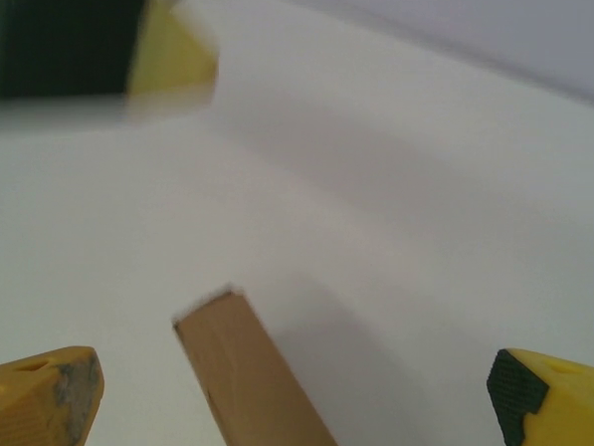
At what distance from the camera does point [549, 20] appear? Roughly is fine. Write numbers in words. Seventeen inches.
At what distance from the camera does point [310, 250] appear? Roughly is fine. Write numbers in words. Fourteen inches.
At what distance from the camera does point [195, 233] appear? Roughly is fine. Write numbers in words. Fifteen inches.
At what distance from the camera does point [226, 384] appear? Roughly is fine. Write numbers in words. Eight inches.
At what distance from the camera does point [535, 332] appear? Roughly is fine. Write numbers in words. Twelve inches.
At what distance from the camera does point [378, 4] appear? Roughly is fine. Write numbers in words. Twenty-two inches.
